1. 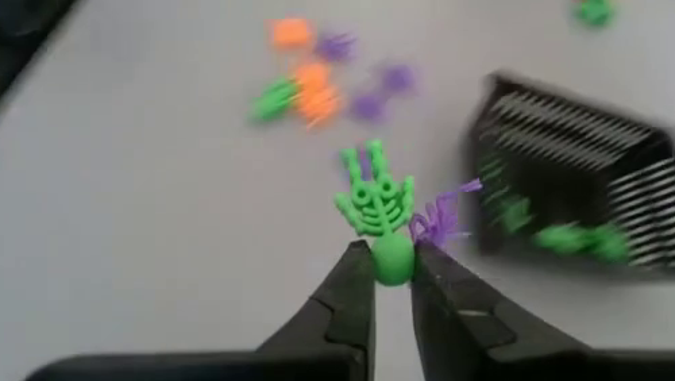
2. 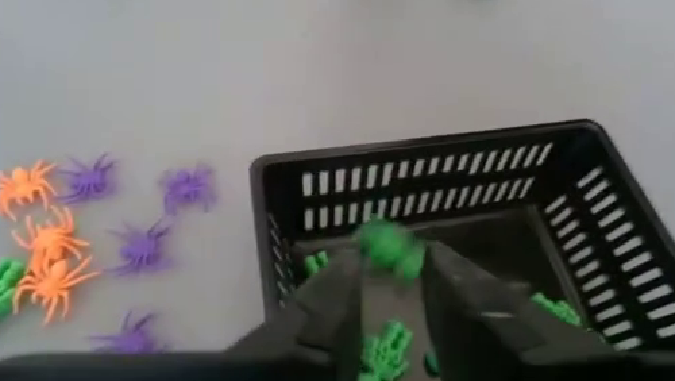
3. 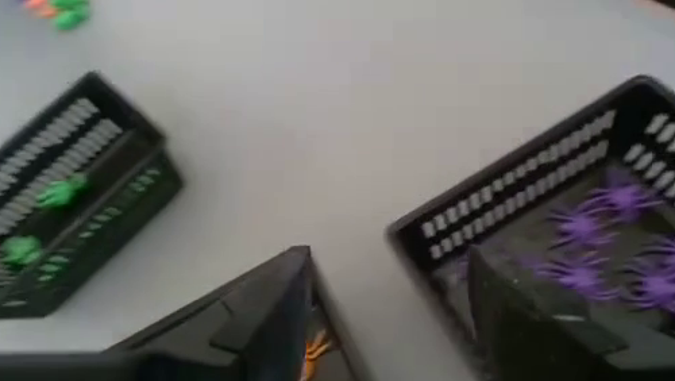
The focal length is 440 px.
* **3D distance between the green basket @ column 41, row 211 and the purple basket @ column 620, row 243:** 38 cm
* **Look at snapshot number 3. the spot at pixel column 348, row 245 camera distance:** 27 cm
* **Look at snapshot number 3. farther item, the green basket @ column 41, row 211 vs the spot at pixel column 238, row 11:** the spot at pixel column 238, row 11
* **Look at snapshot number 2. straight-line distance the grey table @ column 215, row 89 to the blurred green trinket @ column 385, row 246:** 14 cm
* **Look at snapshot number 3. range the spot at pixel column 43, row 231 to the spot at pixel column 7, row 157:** 6 cm
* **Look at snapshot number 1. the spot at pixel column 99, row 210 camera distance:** 21 cm
